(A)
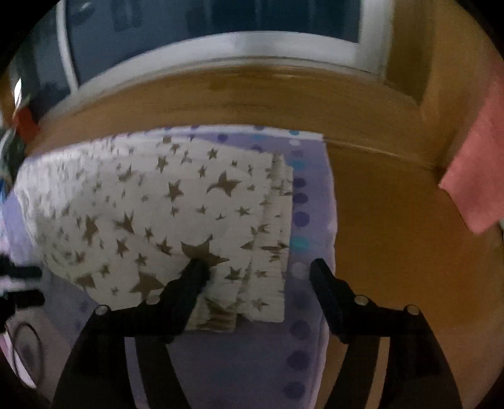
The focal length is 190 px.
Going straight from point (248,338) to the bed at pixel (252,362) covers 1.5 cm.
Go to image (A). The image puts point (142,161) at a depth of 18.0 cm.
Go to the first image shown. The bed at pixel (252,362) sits 8.8 cm from the camera.
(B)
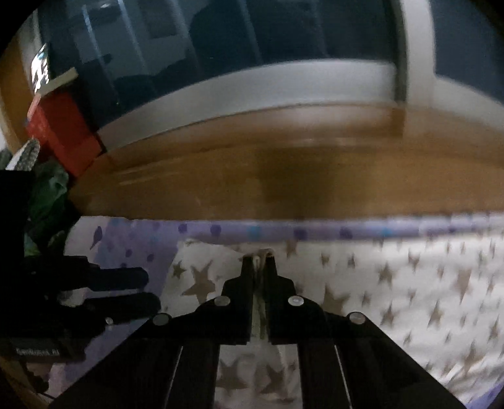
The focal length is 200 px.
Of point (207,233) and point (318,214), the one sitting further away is point (207,233).
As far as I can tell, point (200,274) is 17.3 cm from the camera.
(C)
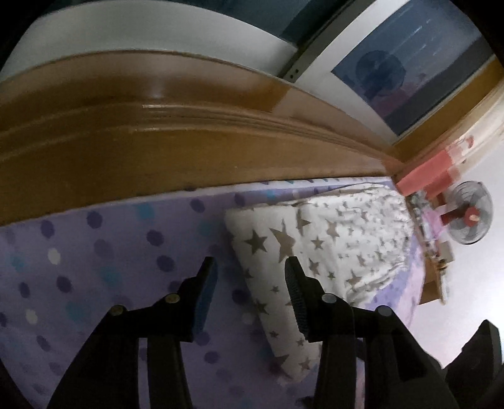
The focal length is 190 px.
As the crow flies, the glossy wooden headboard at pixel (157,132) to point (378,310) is 13.6 cm.
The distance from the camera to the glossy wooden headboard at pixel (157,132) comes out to 8.6 cm.
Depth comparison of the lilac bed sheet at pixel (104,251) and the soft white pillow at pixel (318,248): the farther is the soft white pillow.
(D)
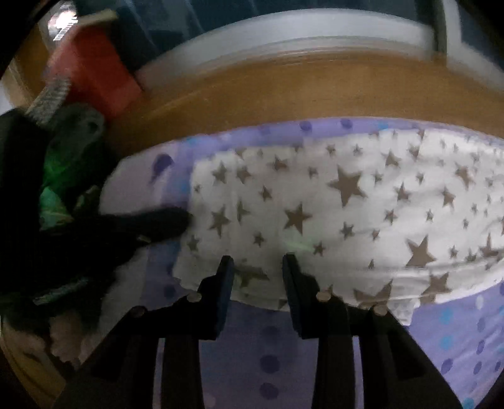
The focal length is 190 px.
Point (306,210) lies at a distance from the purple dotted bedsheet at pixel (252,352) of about 9.7 cm.
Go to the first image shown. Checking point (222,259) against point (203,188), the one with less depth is point (222,259).
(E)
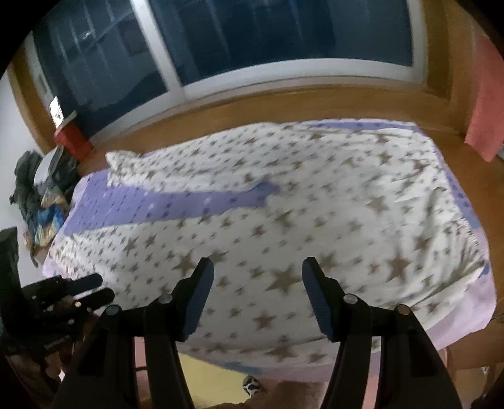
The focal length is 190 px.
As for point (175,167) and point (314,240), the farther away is point (175,167).
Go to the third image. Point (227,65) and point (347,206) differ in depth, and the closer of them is point (227,65).
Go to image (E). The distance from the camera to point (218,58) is 36.7 cm.
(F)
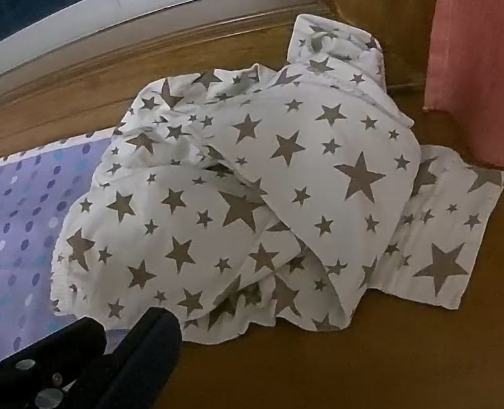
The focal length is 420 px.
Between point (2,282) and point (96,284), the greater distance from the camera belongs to point (2,282).
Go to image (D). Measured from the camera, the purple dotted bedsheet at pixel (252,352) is 9.2 cm away.
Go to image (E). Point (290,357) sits 14.5 cm from the camera.
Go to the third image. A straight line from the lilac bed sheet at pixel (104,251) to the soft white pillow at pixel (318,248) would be 20.3 cm long.
